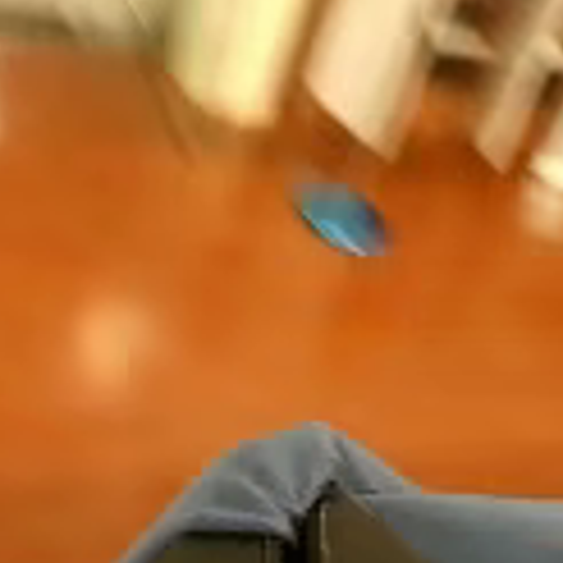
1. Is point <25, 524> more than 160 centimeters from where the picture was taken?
no
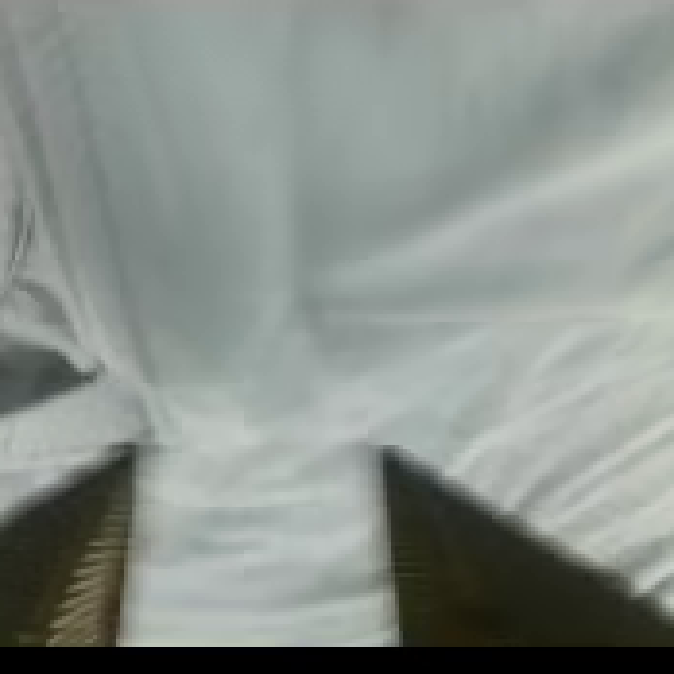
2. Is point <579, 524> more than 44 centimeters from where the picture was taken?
no
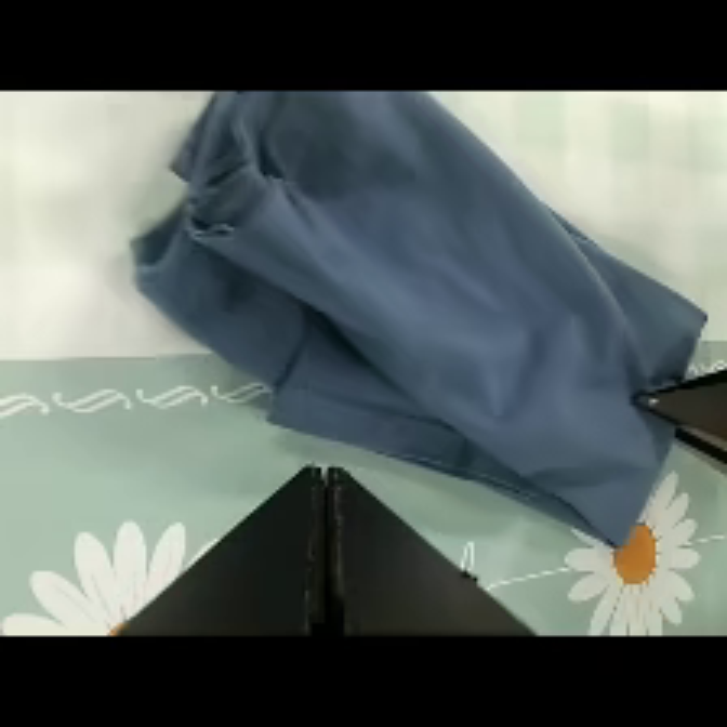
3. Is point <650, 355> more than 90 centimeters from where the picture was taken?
no
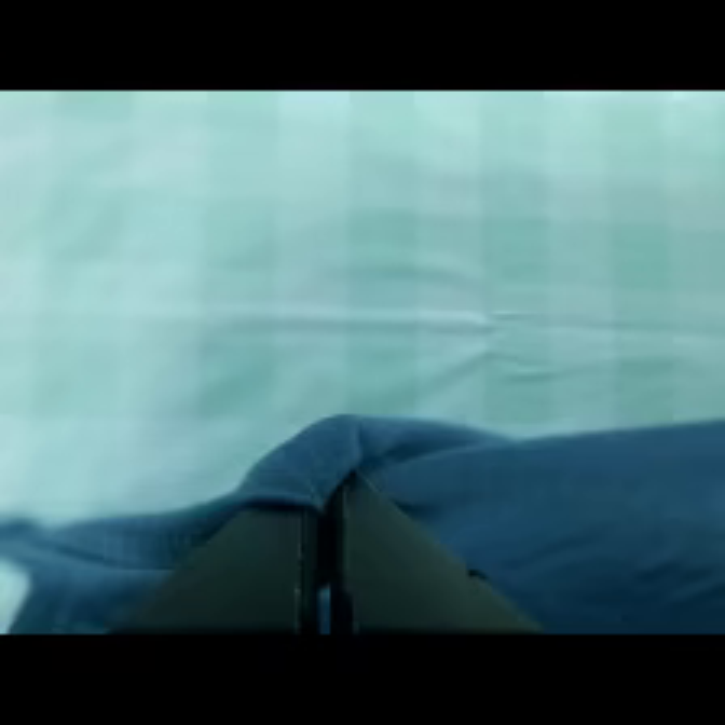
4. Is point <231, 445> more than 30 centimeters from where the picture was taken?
yes
